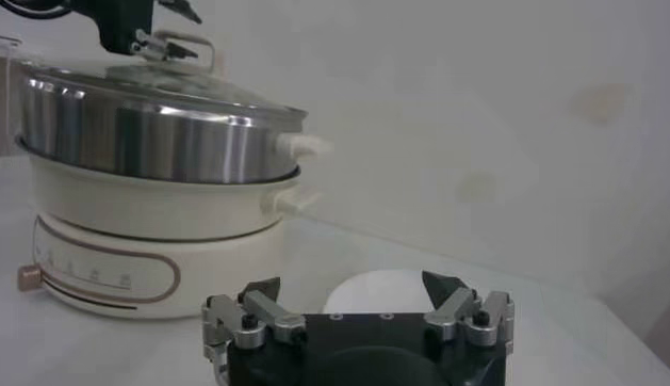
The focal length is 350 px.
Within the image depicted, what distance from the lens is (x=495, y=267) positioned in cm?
65.4

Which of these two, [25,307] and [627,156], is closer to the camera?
[25,307]

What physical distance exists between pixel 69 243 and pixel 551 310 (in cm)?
63.3

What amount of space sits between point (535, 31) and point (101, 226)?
0.66m

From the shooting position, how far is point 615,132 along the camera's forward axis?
1.848ft

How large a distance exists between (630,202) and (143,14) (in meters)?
0.75

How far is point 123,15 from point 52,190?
0.17m

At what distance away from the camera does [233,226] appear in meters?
0.35

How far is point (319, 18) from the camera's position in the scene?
2.188 feet

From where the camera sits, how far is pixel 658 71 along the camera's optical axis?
534 mm

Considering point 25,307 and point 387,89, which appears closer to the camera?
point 25,307

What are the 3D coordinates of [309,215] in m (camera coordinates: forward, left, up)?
(0.725, 0.053, -0.048)

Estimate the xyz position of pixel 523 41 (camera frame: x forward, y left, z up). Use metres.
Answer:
(0.570, -0.307, 0.247)

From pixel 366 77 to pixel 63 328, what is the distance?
1.861 ft

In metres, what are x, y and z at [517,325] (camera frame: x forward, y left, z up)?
(0.472, -0.250, -0.182)

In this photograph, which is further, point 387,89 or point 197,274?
point 387,89

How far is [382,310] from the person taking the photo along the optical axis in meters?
0.43

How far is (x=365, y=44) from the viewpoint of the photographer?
2.121 ft

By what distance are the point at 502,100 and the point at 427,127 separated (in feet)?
0.42

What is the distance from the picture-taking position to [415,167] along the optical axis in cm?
65.4

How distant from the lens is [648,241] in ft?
1.91
